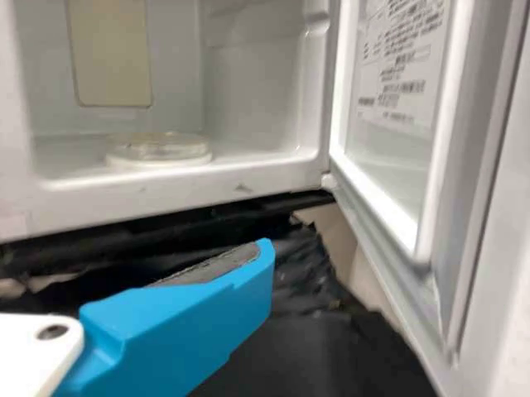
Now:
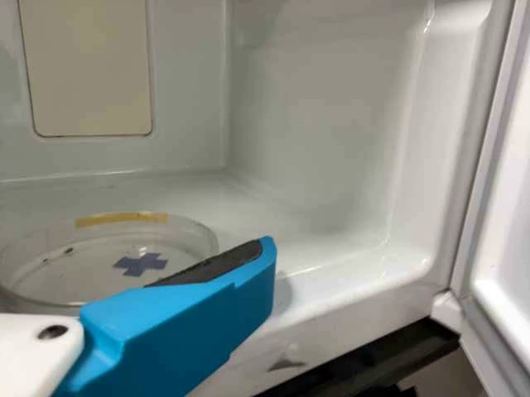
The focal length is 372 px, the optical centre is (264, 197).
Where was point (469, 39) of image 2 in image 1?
[323, 39]
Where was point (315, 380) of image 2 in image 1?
[259, 204]
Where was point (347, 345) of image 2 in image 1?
[274, 189]
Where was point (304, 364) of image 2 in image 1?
[252, 190]
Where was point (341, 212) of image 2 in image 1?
[274, 139]
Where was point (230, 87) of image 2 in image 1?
[203, 75]
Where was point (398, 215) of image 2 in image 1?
[301, 133]
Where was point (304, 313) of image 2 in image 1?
[252, 165]
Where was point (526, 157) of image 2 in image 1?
[345, 90]
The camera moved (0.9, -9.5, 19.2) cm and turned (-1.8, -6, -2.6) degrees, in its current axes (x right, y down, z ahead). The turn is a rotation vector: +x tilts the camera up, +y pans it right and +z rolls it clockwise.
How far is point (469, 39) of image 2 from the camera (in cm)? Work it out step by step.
Same point in image 1: (323, 39)
Lens distortion: small
Corrected for the turn = (323, 39) rotated by (1.8, 6, 2.6) degrees = (373, 25)
Shift in x = 373 - 469 = -96 px
Pixels from centre = 373 - 264 = 109 px
Depth = (focal length * move right - pixels from centre * move ahead) / shift = (372 * 0.9 - 109 * 19.2) / (-96) = (334.8 - 2092.8) / (-96) = -1758 / (-96) = 18.3 cm
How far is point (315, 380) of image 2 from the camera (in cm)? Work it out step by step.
Same point in image 1: (259, 204)
Lens distortion: small
Corrected for the turn = (259, 204) rotated by (1.8, 6, 2.6) degrees = (298, 193)
Shift in y = 193 - 380 = -187 px
Pixels from centre = 193 - 197 = -4 px
Depth = (focal length * move down - pixels from centre * move ahead) / shift = (372 * (-9.5) - (-4) * 19.2) / (-187) = (-3534 - (-76.8)) / (-187) = -3457.2 / (-187) = 18.5 cm
